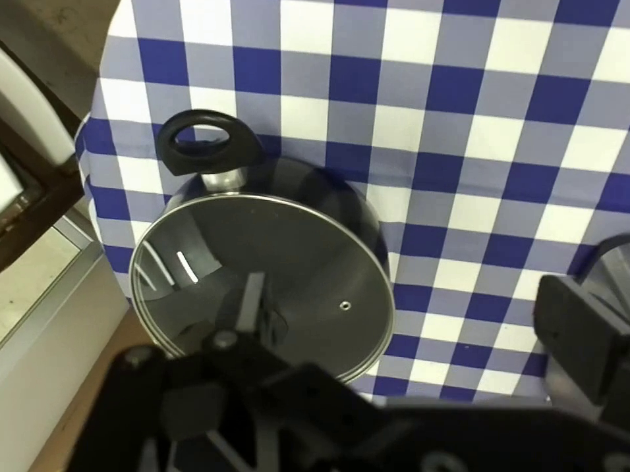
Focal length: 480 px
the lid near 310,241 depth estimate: 503 mm
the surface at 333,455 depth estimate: 80 mm
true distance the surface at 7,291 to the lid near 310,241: 1686 mm
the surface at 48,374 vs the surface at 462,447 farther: The surface at 48,374
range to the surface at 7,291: 1752 mm
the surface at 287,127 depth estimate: 464 mm
